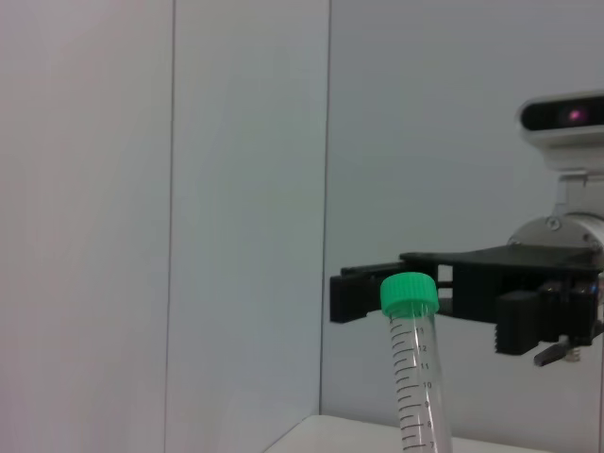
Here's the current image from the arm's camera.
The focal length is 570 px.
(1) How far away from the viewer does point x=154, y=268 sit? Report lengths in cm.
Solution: about 52.3 centimeters
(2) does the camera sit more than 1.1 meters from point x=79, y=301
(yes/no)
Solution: no
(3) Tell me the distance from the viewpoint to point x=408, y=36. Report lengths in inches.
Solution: about 34.5 inches
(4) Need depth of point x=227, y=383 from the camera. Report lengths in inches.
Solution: about 25.5 inches
